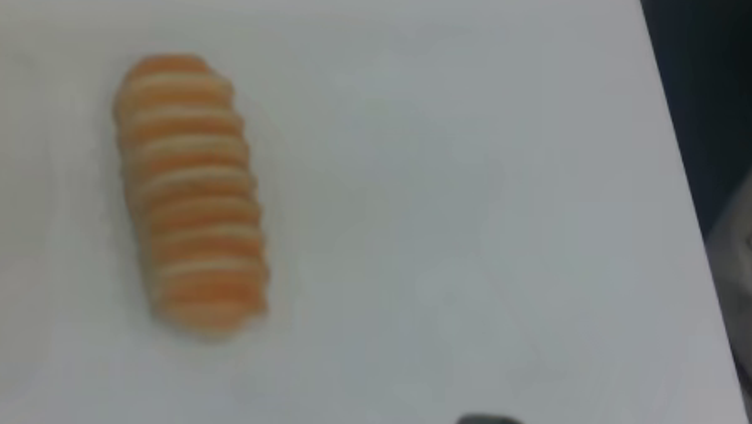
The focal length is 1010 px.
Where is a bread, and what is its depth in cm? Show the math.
Pixel: (189, 182)
Edge pixels: (165, 55), (219, 336)
Apparent size = √((219 − 165)² + (336 − 55)²) = 286 px
Actual size ≈ 14.7 cm
Distance = focal length × actual size ÷ apparent size = 1010 × 14.7 ÷ 286 = 51.9 cm
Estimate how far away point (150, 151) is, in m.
0.488
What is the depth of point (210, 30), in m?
0.563
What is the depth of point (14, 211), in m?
0.507
